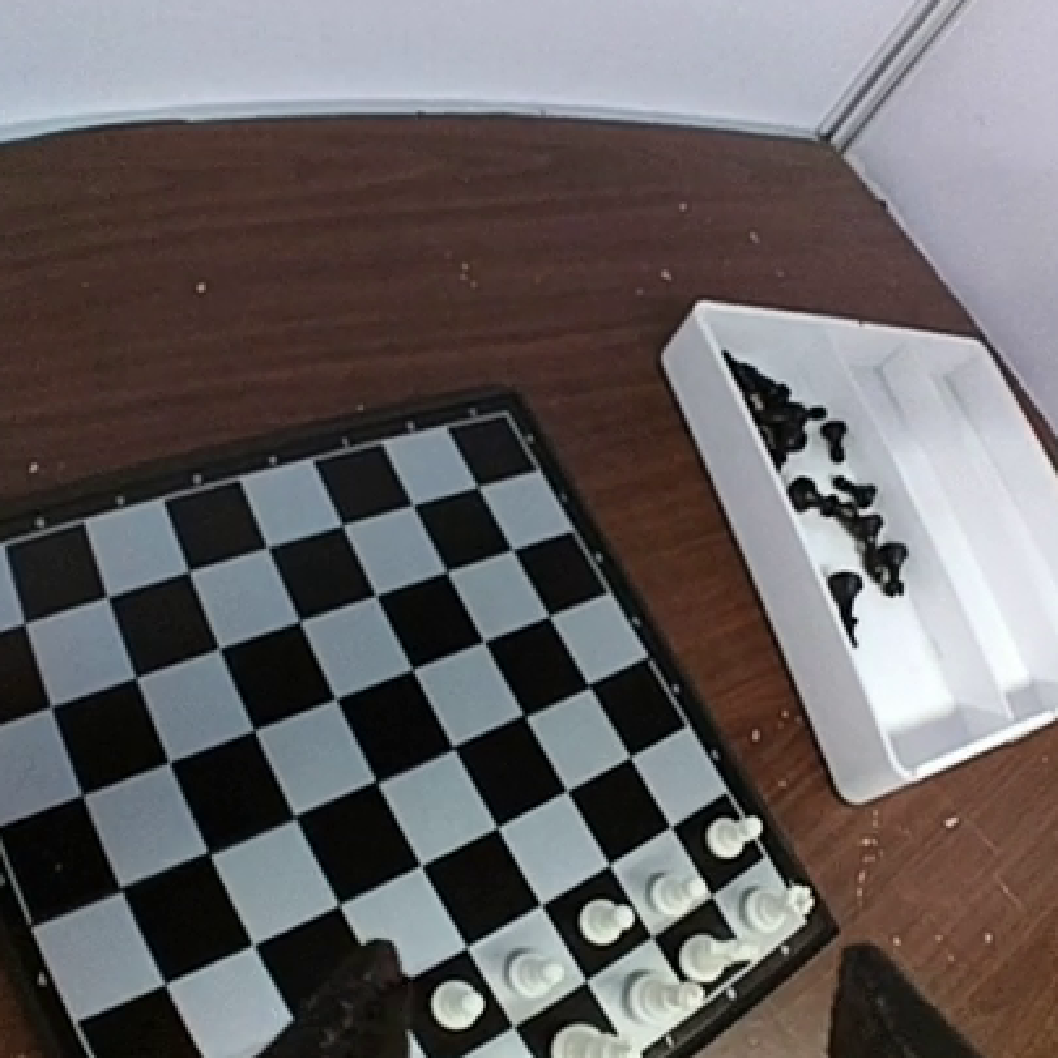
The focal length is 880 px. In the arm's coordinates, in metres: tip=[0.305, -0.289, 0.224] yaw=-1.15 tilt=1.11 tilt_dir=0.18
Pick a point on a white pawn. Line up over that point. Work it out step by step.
White pawn: pixel (586, 1054)
Spot straight below the gripper: (343, 1036)
Offset right in the image ≈ 0.079 m
Offset up in the image ≈ 0.000 m
Image right, in the arm's axes = (cos(yaw), sin(yaw)) = (cos(-1.15), sin(-1.15)) = (0.408, -0.913)
Image up, in the arm's axes = (-sin(yaw), cos(yaw)) = (0.913, 0.408)
Move = offset right × image right + offset up × image up = 0.079 × (0.408, -0.913) + 0.000 × (0.913, 0.408) = (0.032, -0.072) m
New position = tip + move = (0.305, -0.289) + (0.032, -0.072) = (0.337, -0.361) m
Length of the move = √(0.032² + (-0.072)²) = 0.079 m
Already lined up (within 0.02 m)? 0.079 ≥ 0.02, so no
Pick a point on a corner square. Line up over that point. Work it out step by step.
Corner square: pixel (53, 565)
Spot straight below the gripper: (343, 1036)
Offset right in the image ≈ -0.130 m
Offset up in the image ≈ 0.134 m
Image right, in the arm's axes = (cos(yaw), sin(yaw)) = (cos(-1.15), sin(-1.15)) = (0.408, -0.913)
Image up, in the arm's axes = (-sin(yaw), cos(yaw)) = (0.913, 0.408)
Move = offset right × image right + offset up × image up = -0.130 × (0.408, -0.913) + 0.134 × (0.913, 0.408) = (0.069, 0.173) m
New position = tip + move = (0.305, -0.289) + (0.069, 0.173) = (0.374, -0.116) m
Length of the move = √(0.069² + 0.173²) = 0.186 m
Already lined up (within 0.02 m)? 0.186 ≥ 0.02, so no
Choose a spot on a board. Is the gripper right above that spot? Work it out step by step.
Board: pixel (286, 701)
Spot straight below the gripper: (343, 1036)
Offset right in the image ≈ -0.036 m
Offset up in the image ≈ 0.108 m
Image right, in the arm's axes = (cos(yaw), sin(yaw)) = (cos(-1.15), sin(-1.15)) = (0.408, -0.913)
Image up, in the arm's axes = (-sin(yaw), cos(yaw)) = (0.913, 0.408)
Move = offset right × image right + offset up × image up = -0.036 × (0.408, -0.913) + 0.108 × (0.913, 0.408) = (0.084, 0.077) m
New position = tip + move = (0.305, -0.289) + (0.084, 0.077) = (0.389, -0.212) m
Length of the move = √(0.084² + 0.077²) = 0.114 m
Lined up (within 0.02 m)? 0.114 ≥ 0.02, so no
